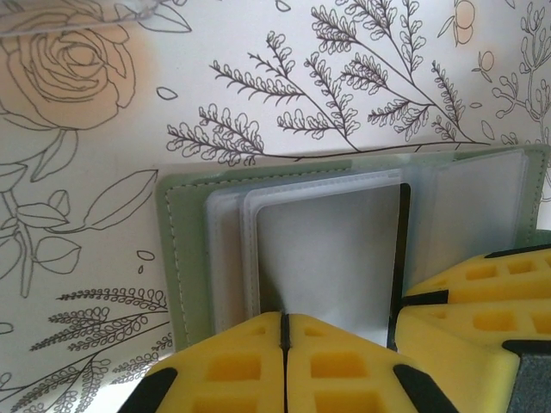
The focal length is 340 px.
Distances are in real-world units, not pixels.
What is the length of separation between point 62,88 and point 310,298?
83 mm

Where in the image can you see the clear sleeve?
[327,249]

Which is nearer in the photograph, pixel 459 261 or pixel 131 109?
pixel 131 109

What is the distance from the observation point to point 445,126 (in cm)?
12.1

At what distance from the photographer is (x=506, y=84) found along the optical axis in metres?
0.13

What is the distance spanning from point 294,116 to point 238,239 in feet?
0.12

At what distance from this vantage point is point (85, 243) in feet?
0.26

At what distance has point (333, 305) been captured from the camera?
107mm

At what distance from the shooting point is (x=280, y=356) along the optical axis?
0.07 metres

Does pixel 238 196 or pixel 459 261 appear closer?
pixel 238 196

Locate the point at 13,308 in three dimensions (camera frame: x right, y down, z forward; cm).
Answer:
(-6.0, 2.3, 7.6)

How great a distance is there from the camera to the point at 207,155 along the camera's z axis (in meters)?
0.09

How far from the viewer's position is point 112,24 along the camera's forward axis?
0.234 feet

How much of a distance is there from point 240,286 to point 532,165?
14.3cm

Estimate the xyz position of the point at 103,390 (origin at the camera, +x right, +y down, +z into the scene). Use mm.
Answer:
(-47, 49, 89)

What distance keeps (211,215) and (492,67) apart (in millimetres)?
117

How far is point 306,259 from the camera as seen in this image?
9.8 centimetres

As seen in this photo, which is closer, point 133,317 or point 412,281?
point 133,317
